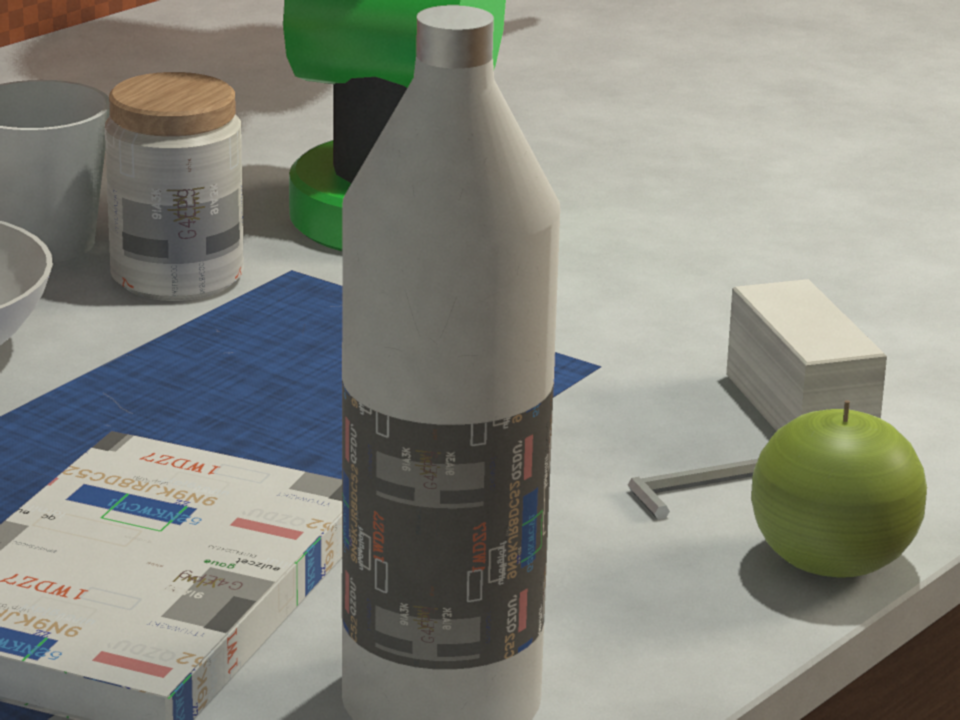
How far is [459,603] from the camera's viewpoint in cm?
108.9

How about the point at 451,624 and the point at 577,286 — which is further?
the point at 577,286

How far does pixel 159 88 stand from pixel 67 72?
1.297 ft

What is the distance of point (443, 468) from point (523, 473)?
3.7 cm

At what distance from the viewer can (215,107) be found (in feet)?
4.904

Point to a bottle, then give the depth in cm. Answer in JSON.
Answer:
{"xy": [447, 396], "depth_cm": 104.8}

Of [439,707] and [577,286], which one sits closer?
[439,707]

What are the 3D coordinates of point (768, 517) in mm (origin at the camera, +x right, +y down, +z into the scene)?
(136, 74, 1238)

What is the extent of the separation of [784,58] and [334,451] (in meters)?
0.721

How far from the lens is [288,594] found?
1.211 meters

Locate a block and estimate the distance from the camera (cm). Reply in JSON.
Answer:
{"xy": [800, 353], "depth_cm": 135.9}

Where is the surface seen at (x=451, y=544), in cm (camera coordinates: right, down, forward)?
(-1.2, 7.6, 107.6)

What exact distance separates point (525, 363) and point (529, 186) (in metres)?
0.072

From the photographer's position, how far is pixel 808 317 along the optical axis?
140.1 centimetres

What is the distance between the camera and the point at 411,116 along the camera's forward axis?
3.375 feet

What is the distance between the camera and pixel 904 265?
1.608 meters

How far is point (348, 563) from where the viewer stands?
111.1cm

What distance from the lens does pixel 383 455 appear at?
1.068 m

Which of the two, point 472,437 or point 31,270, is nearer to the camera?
point 472,437
